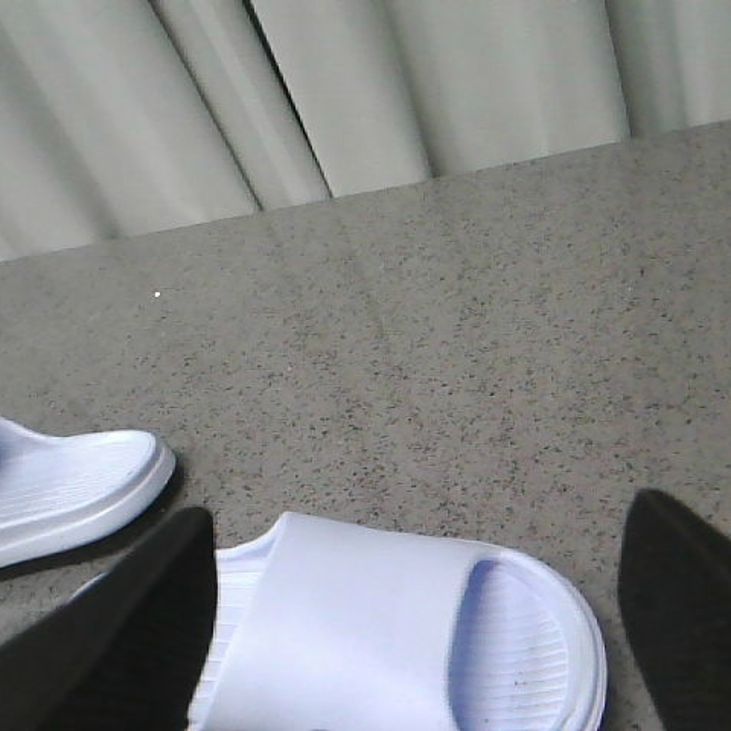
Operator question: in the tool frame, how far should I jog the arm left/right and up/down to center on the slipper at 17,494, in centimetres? Left by 22.1 cm; down by 15.1 cm
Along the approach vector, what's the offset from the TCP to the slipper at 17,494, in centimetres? Roughly 26.7 cm
